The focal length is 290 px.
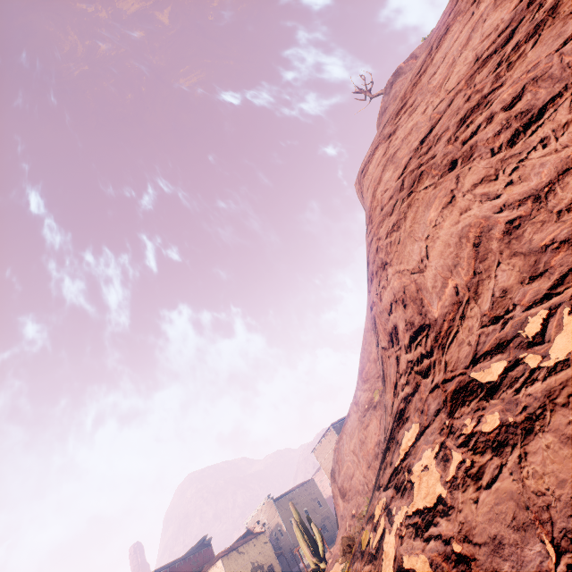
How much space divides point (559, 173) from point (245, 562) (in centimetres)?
5526

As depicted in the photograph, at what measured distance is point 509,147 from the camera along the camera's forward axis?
337 centimetres

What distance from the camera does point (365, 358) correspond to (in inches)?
808

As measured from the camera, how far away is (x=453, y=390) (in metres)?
2.93

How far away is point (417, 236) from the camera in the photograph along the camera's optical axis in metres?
4.73

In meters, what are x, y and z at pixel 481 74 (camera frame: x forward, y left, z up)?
(4.71, -3.22, 3.48)

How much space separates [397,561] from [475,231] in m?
3.55

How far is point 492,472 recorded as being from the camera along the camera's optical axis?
1.85 meters

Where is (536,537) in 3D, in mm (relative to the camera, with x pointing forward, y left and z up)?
(1358, -1191, -1195)

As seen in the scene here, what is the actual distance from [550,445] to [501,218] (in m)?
2.58

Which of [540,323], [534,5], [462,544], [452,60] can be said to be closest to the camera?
[462,544]

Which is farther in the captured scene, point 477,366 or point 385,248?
point 385,248

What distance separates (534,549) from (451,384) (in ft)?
5.92

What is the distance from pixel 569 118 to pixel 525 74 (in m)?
1.30

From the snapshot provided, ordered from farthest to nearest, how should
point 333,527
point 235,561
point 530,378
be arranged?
point 333,527, point 235,561, point 530,378

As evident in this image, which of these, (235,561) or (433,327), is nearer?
(433,327)

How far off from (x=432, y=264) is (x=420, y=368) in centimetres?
156

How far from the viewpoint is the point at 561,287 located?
86.4 inches

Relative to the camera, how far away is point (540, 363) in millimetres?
1952

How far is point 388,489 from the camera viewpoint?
3621 mm

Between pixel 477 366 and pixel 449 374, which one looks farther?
pixel 449 374

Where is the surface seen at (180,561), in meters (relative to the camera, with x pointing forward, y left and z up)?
(45.03, 16.68, -43.41)

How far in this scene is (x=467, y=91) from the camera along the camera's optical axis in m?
4.89
